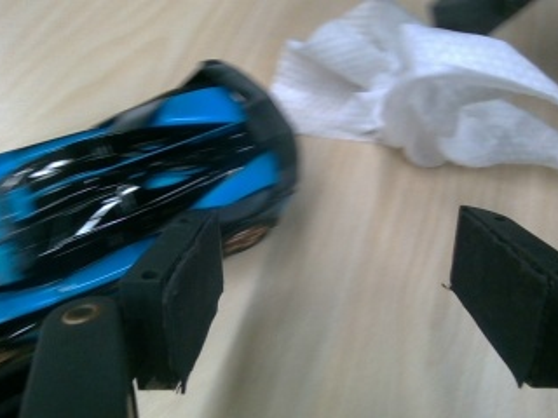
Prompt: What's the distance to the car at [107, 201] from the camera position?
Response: 121 millimetres

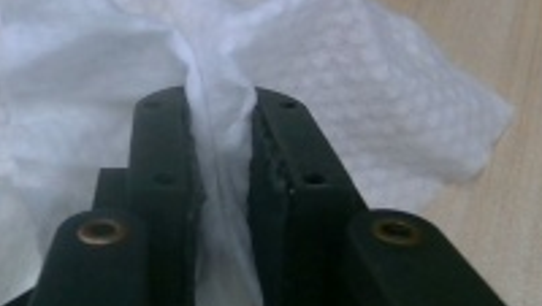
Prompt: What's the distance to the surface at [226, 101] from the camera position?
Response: 100 millimetres

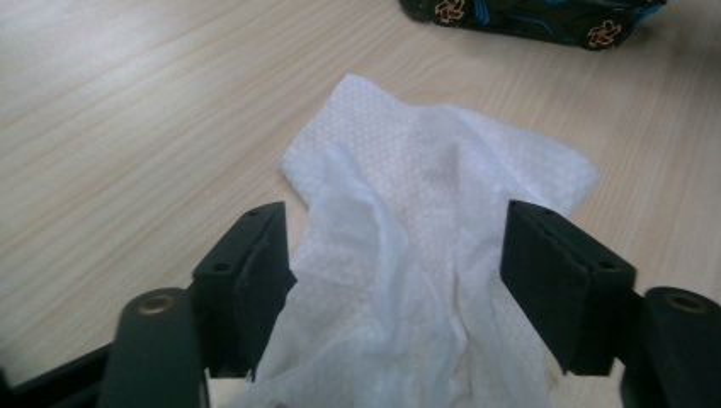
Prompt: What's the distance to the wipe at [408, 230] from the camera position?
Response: 144 millimetres

